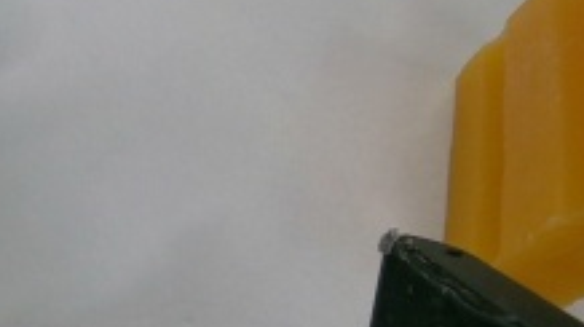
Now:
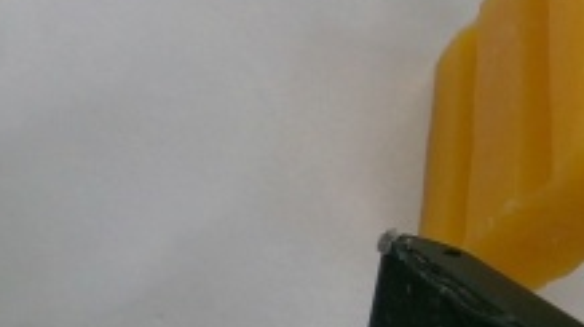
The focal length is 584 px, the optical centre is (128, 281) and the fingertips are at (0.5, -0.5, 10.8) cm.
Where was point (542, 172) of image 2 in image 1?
out of view
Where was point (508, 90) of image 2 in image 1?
[546, 105]
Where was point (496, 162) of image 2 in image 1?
[534, 177]
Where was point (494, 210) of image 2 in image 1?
[534, 226]
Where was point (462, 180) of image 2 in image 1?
[492, 195]
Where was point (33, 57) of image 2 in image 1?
[64, 48]
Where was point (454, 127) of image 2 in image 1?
[481, 141]
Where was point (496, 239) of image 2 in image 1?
[534, 256]
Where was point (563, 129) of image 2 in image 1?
out of view
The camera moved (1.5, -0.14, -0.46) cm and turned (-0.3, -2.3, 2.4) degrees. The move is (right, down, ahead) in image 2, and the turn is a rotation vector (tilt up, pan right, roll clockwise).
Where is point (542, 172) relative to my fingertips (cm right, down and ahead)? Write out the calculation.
Same point in image 1: out of view, so can't triangulate
Depth ≈ 13.3 cm
Right of the camera = (x - centre x) * depth / focal length = (542 - 128) * 13.3 / 584 = 9.4 cm
Down from the camera = (y - centre y) * depth / focal length = (172 - 281) * 13.3 / 584 = -2.5 cm
Offset = (right, down, depth) - fingertips = (9.4, -2.5, 13.3) - (0.5, -0.5, 10.8) = (8.9, -2.0, 2.5) cm
Between the fingers? no
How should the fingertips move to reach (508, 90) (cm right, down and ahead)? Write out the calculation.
Same point in image 1: (546, 105)
Lens distortion: small
Without the rotation = (546, 105) rotated by (0.3, 2.3, -2.4) degrees = (575, 78)
Shift in x = 575 - 508 = 67 px
Pixels from centre = 575 - 128 = 447 px
Depth = (focal length * move right - pixels from centre * move ahead) / shift = (584 * 1.5 - 447 * (-0.46)) / 67 = (876 - (-205.62)) / 67 = 1081.62 / 67 = 16.1 cm
Right of the camera = (x - centre x) * depth / focal length = (508 - 128) * 16.1 / 584 = 10.5 cm
Down from the camera = (y - centre y) * depth / focal length = (90 - 281) * 16.1 / 584 = -5.3 cm
Offset = (right, down, depth) - fingertips = (10.5, -5.3, 16.1) - (0.5, -0.5, 10.8) = (10.0, -4.8, 5.3) cm
Between the fingers? no
